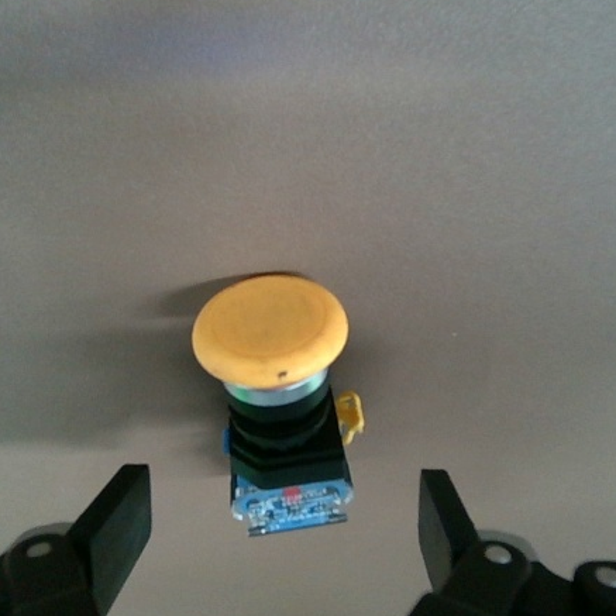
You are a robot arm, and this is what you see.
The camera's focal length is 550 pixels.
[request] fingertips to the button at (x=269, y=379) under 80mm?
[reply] yes
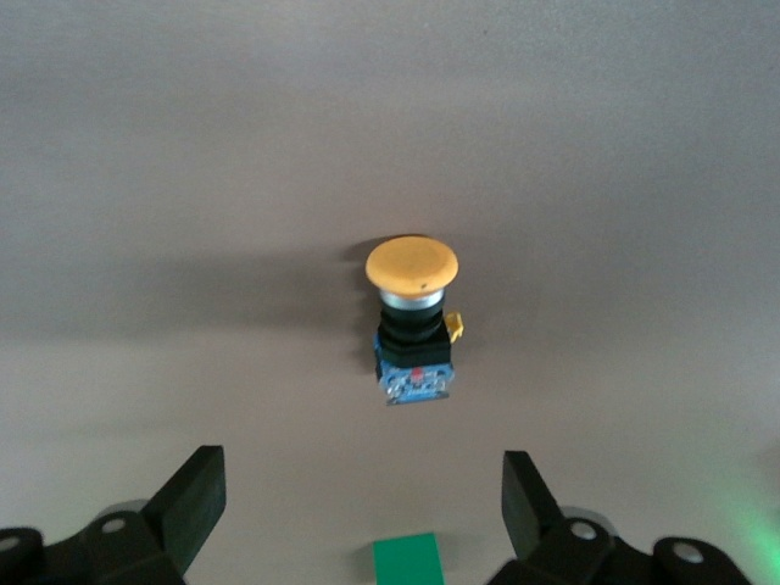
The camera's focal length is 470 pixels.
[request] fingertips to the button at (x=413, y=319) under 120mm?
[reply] yes
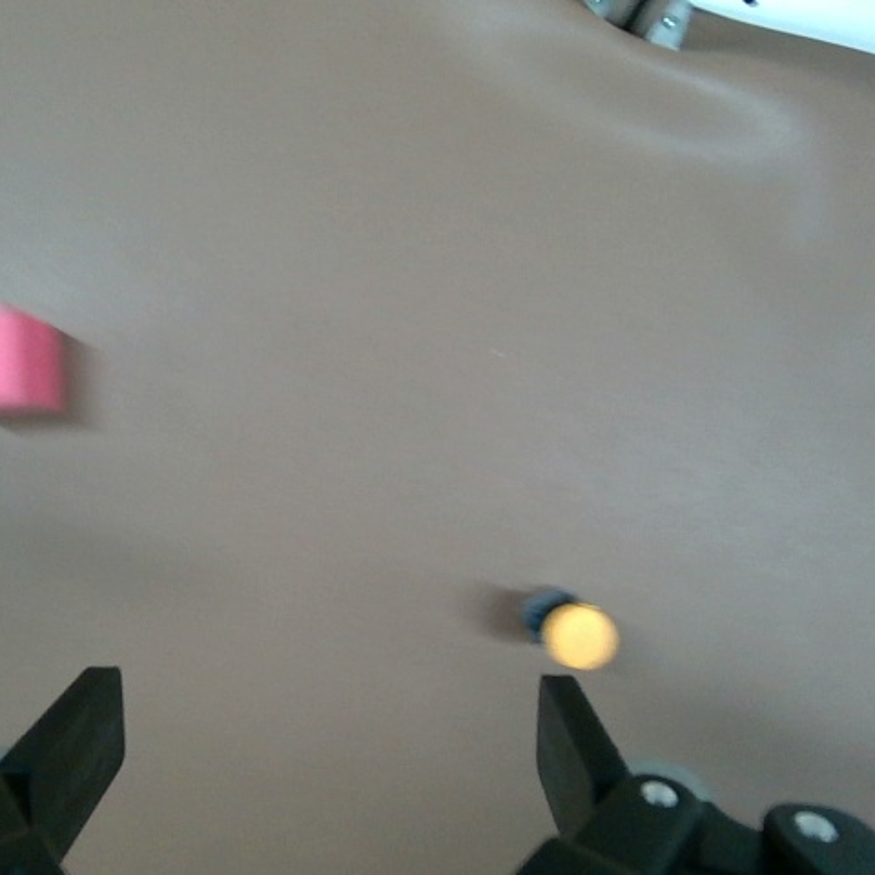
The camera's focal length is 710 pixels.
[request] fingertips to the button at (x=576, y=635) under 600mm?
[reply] yes
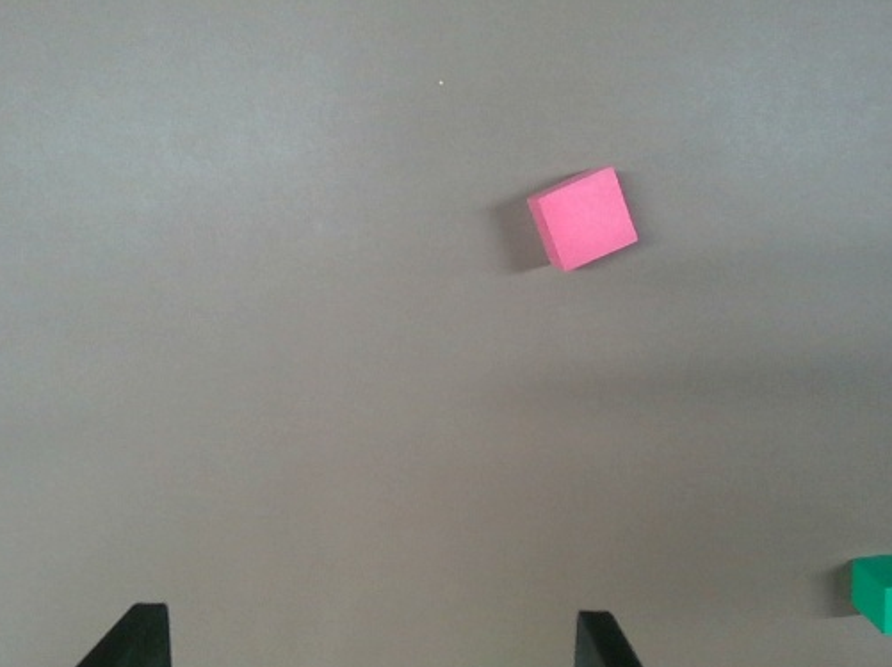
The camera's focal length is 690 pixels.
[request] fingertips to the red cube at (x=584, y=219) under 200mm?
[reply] no
